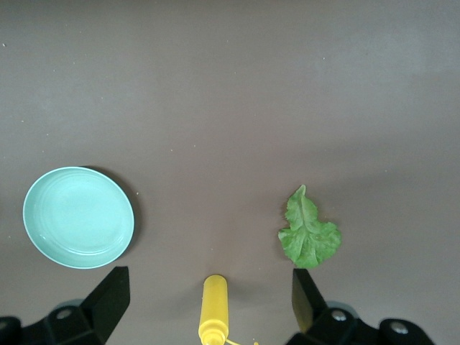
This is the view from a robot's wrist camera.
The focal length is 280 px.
### From the tips of the fingers, how far forward along the approach axis is the yellow squeeze bottle, in centimetres? Tell me briefly.
Approximately 23.8 cm.

### How much more forward travel do the fingers need to be level with the leaf, in centimetres? Tell me briefly.
Around 37.5 cm forward.

### what in-plane offset gets the end effector aligned with the yellow squeeze bottle in the wrist cam view
(in centimetres) Tell me briefly.
Roughly 1.6 cm to the left and 21.0 cm down.

### How far to the left or right of where the gripper is pointing is the leaf, in centimetres? Tell me briefly.
About 17.1 cm to the right, I think.

